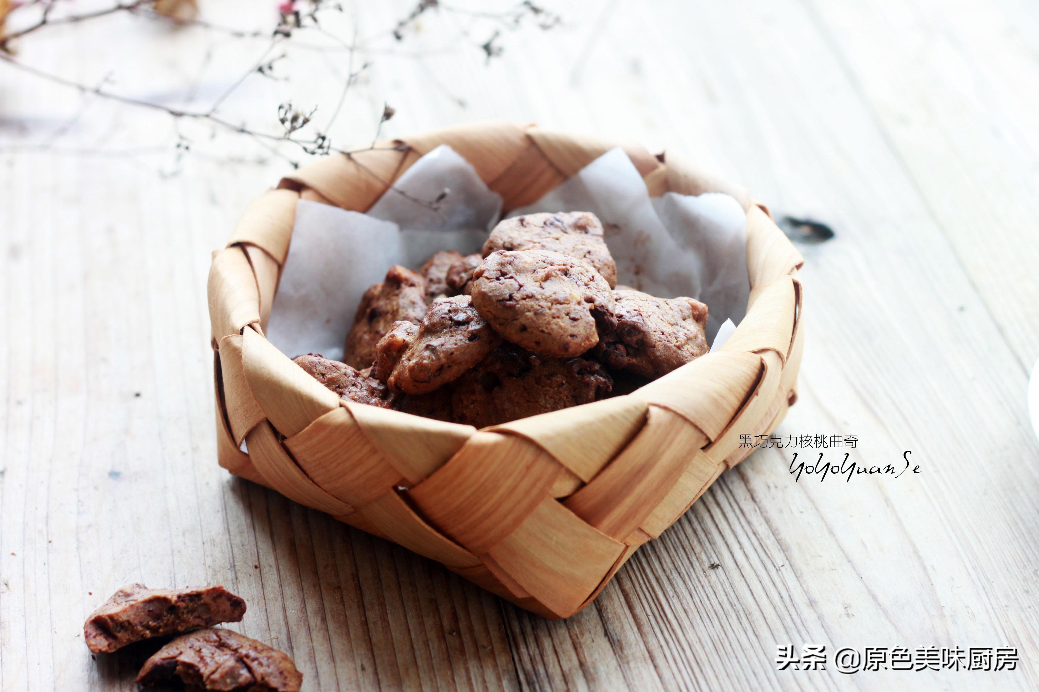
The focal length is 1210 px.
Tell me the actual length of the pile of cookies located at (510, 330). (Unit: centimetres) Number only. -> 12.5
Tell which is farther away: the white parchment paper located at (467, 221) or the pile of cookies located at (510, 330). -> white parchment paper
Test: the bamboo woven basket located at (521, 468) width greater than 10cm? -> Yep
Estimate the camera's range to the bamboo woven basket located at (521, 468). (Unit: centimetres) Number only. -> 32.4
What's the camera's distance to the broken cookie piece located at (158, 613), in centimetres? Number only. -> 35.2
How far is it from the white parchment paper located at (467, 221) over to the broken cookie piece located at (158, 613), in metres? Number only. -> 0.185
